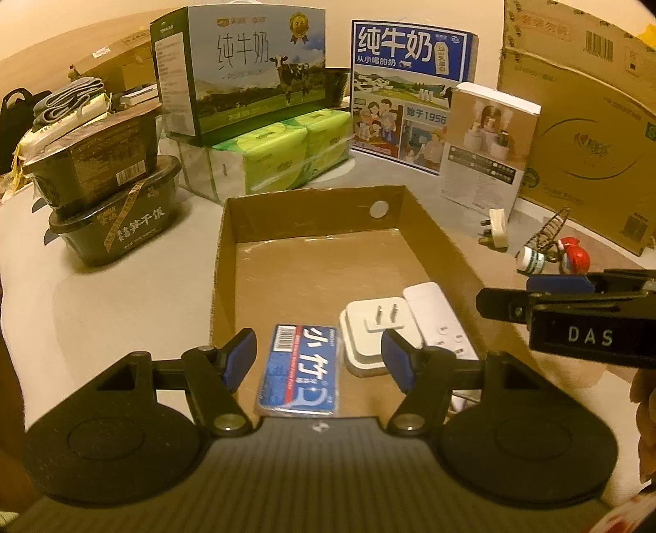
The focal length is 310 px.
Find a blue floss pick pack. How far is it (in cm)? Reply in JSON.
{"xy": [299, 371], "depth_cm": 19.6}
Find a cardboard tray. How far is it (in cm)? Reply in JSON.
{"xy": [222, 263], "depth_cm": 25.5}
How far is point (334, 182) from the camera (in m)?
0.492
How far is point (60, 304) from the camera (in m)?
0.277
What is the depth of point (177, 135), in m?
0.396
